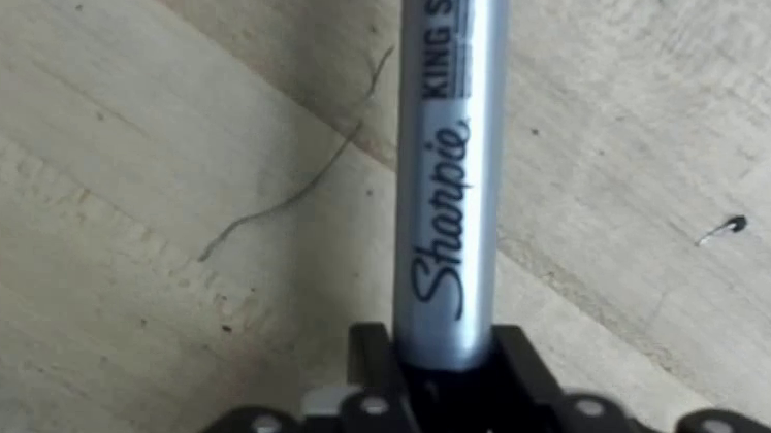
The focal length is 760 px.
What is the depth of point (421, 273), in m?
0.151
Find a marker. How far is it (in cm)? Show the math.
Location: (448, 171)
Edge pixels: (399, 145), (502, 150)
Apparent size = sqrt((502 - 399)**2 + (150 - 145)**2) = 103 px
Actual size ~ 2.0 cm
Depth = focal length * actual size / apparent size = 760 * 2.0 / 103 = 14.8 cm
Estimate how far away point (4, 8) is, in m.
0.171
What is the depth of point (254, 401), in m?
0.198
